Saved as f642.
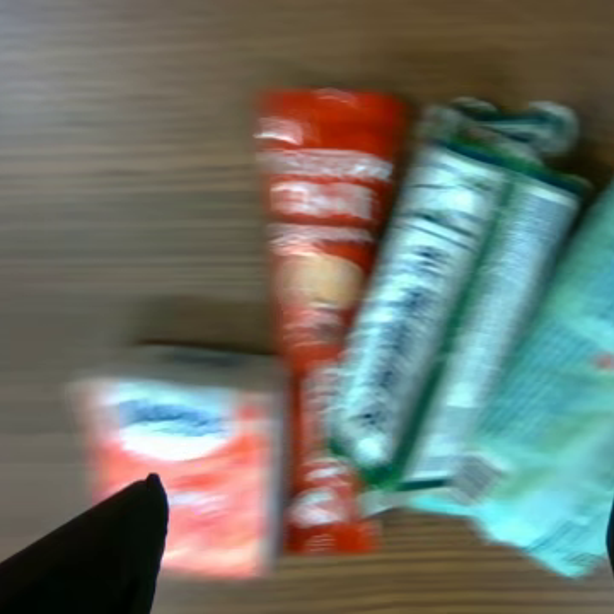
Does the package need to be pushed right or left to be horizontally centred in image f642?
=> right
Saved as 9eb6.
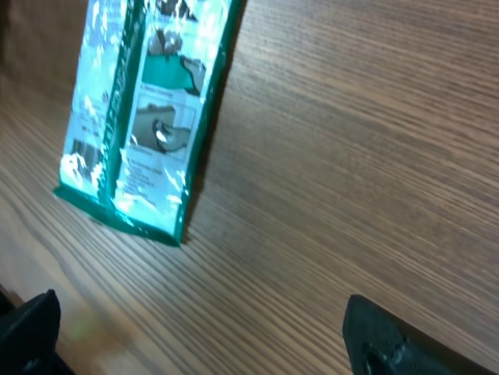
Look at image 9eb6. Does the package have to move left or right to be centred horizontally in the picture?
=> right
